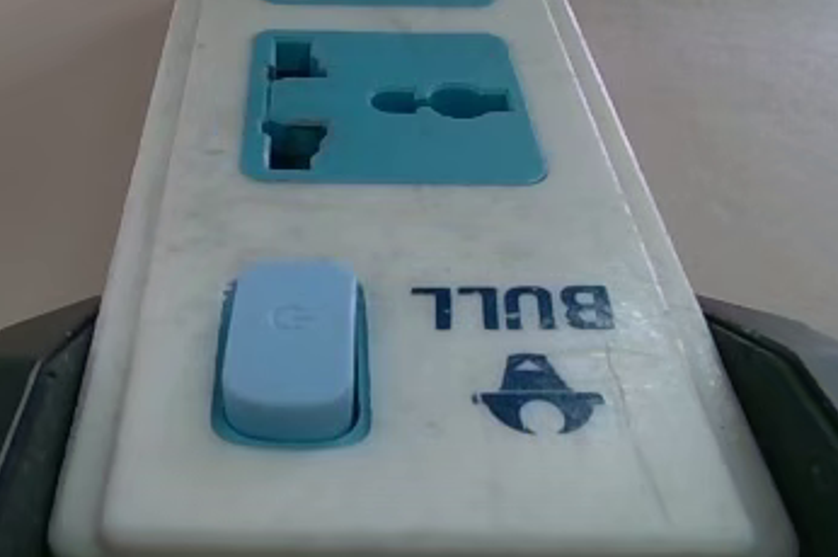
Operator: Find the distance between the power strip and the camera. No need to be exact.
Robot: It's about 3 in away.
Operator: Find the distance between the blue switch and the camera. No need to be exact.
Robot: It's about 3 in away.
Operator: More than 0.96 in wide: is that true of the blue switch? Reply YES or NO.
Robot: NO
